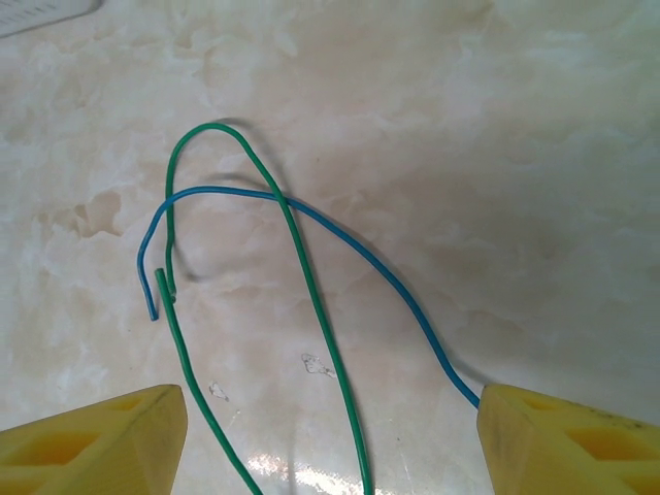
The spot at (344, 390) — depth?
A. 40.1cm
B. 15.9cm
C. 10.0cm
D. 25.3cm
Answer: B
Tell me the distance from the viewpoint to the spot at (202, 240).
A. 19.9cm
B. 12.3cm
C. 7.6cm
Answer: A
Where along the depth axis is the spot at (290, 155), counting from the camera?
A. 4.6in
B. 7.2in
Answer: B
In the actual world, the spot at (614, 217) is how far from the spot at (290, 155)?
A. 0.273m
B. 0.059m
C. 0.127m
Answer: C
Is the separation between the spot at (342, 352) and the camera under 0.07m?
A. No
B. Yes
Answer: A
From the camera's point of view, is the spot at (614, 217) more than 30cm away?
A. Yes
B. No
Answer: B
